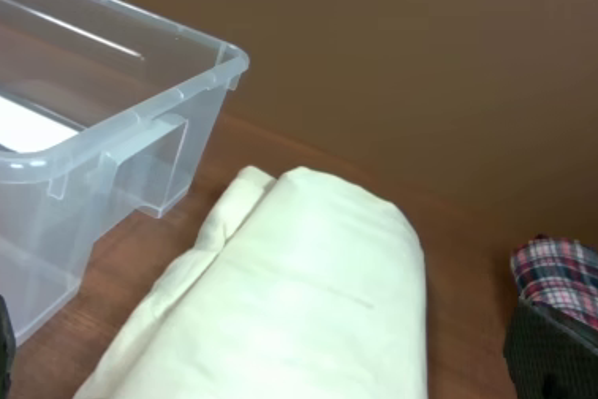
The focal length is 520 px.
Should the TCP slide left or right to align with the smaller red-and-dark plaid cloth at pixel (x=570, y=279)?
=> Right
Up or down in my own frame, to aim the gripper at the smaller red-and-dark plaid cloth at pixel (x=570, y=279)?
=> Down
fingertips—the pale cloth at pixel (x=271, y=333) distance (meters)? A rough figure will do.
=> 0.21 m
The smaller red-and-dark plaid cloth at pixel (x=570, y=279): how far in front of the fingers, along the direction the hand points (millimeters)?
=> 272 mm
